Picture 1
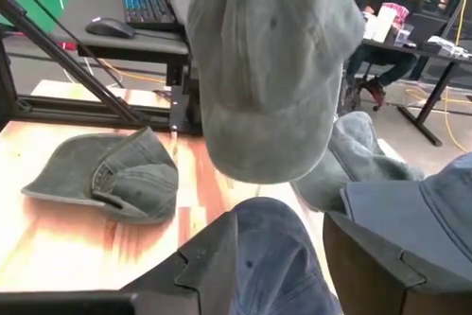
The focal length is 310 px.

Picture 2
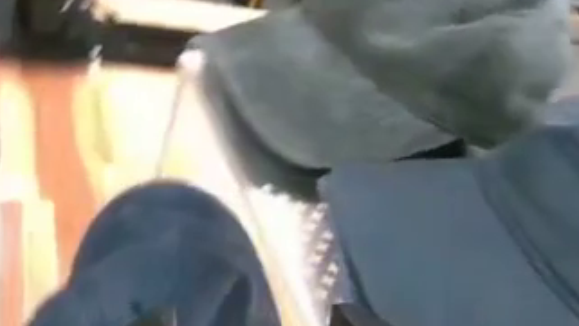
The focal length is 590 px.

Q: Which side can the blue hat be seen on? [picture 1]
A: Right.
